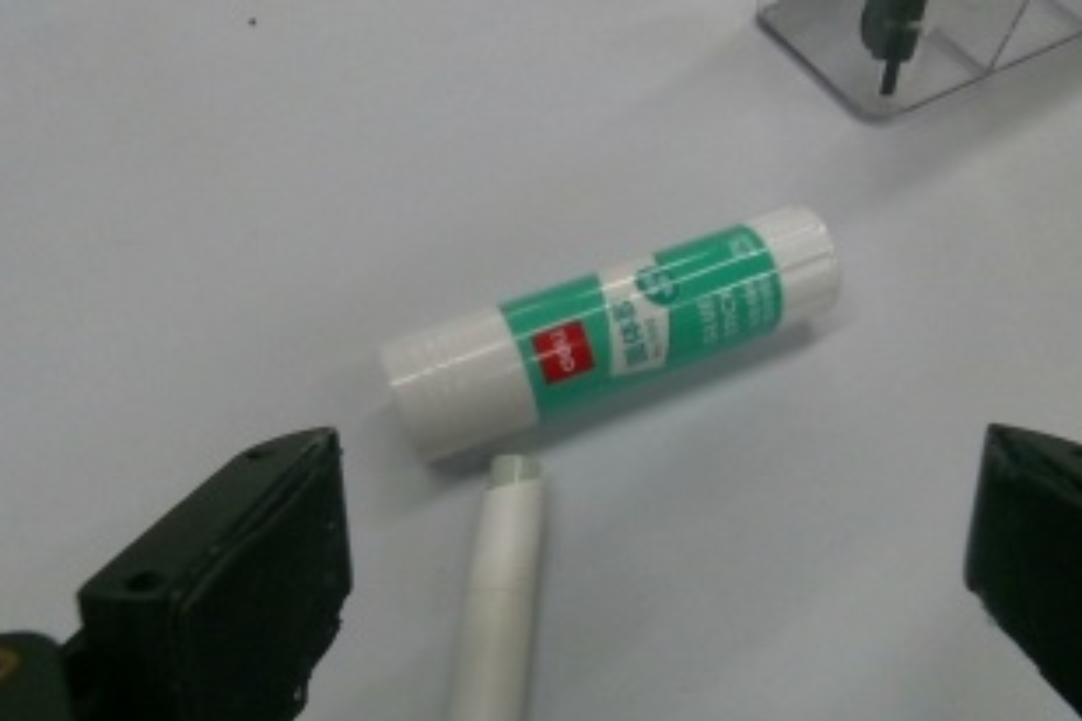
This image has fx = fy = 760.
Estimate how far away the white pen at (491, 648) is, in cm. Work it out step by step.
Actual size: about 1.3 cm
Endpoints: (461, 645), (531, 652)
Size in pixels = sqrt((531 - 461)^2 + (652 - 645)^2) = 70 px
Distance from the camera = focal length * actual size / size in pixels = 760 * 1.3 / 70 = 14.1 cm
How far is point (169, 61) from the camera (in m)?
0.224
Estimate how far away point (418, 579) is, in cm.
15.2
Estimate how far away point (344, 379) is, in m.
0.173
